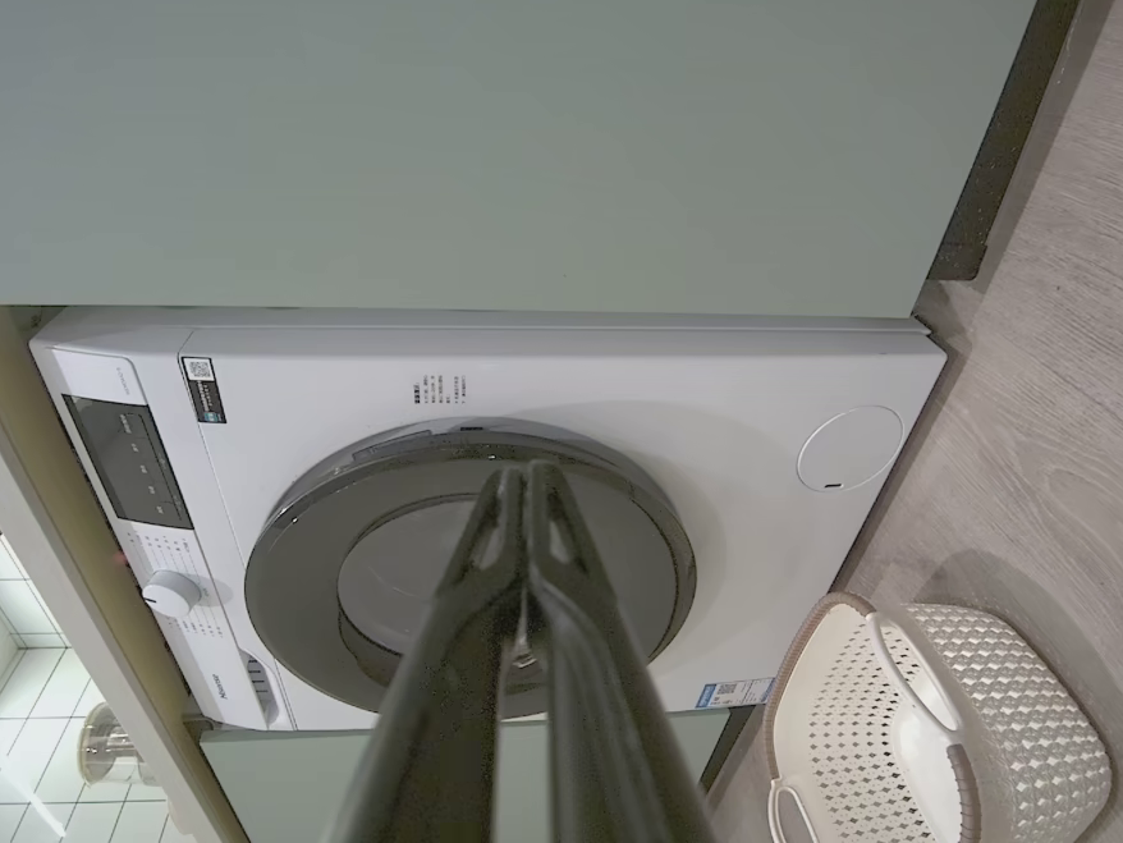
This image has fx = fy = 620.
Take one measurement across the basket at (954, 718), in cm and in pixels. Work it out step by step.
True size ≈ 29.2 cm
Opposite edges: (769, 718), (1085, 718)
Size in pixels = 1085 − 769 = 316 px
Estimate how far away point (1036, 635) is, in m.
0.511
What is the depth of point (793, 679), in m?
0.643
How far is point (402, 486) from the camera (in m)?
0.573
